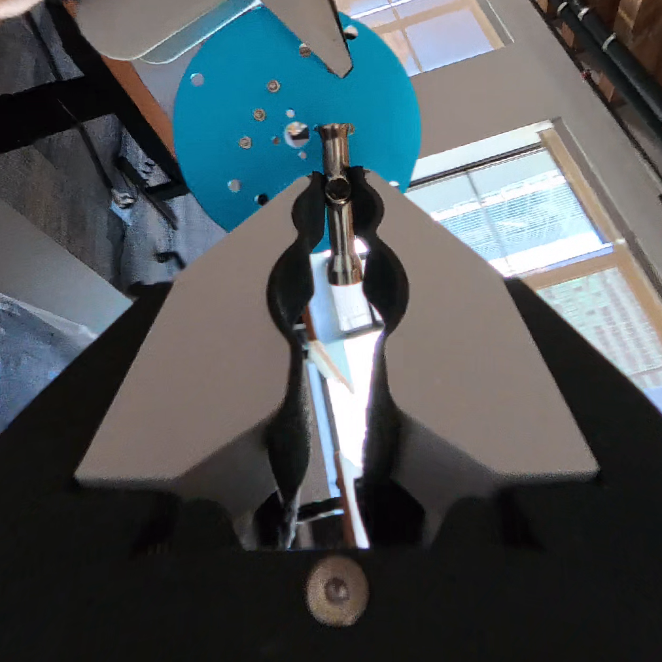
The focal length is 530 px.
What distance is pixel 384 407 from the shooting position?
0.076 metres

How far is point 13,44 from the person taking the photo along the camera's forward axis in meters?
1.724

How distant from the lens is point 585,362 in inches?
3.17

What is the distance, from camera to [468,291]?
92 millimetres

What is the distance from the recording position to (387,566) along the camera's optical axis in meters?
0.058

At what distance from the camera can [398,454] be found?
76 millimetres

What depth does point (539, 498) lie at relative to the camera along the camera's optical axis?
0.218 feet

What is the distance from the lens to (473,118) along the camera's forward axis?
4242 mm

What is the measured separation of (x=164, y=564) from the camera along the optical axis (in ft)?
0.192

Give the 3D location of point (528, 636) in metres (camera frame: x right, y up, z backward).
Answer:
(0.018, -0.026, -0.053)
